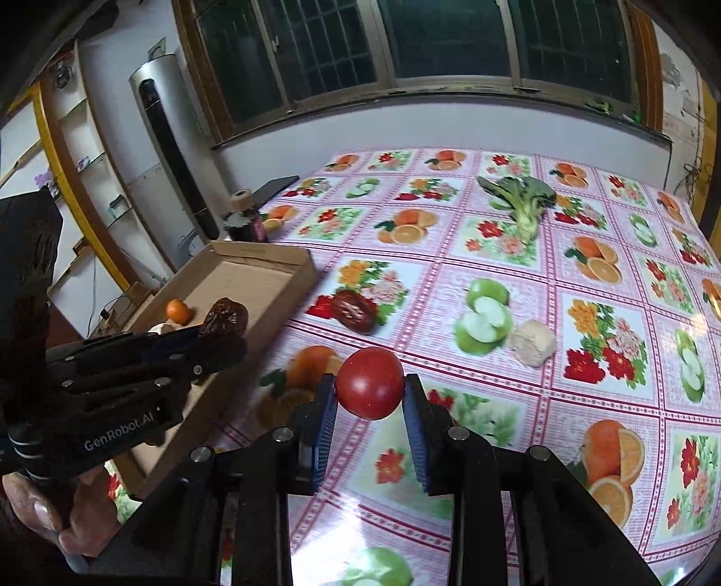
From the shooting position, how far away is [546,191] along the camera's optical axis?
332 millimetres

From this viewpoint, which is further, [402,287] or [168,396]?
[402,287]

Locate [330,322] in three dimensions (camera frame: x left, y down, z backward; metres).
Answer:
(0.036, 0.012, -0.263)

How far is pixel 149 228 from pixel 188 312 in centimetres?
183.8

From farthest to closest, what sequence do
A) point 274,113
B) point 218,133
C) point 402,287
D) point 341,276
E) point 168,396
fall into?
point 218,133
point 274,113
point 341,276
point 402,287
point 168,396

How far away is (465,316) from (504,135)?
1.15m

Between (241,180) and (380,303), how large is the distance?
205.8cm

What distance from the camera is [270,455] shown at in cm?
6.8

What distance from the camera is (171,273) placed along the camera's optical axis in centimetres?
172.5

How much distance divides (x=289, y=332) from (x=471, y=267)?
0.20m

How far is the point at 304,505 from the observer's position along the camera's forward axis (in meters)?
0.15

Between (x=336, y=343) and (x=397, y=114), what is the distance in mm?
1270

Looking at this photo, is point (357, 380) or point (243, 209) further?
point (243, 209)

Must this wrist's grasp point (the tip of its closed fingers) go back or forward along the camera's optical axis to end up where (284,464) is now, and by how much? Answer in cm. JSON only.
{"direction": "back", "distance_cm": 6.1}

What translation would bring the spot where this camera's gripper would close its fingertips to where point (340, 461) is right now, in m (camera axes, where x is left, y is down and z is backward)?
(0.020, 0.068, -0.042)

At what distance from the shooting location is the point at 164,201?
157.7 cm

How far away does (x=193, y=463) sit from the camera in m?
0.06

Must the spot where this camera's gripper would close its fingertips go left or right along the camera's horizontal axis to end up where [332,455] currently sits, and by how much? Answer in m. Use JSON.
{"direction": "left", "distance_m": 0.026}

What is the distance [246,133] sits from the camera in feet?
4.77

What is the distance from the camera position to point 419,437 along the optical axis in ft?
0.27

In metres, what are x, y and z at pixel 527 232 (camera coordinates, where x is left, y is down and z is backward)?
(-0.185, -0.089, -0.274)

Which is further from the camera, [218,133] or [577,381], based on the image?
[218,133]

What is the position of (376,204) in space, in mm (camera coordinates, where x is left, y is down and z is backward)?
(-14, -164, -411)

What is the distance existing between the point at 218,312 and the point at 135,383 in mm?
81

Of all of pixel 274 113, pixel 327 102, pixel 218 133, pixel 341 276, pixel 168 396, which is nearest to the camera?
pixel 168 396

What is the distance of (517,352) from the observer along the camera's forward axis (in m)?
0.19

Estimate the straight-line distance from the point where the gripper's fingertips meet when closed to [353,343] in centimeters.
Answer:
11.1
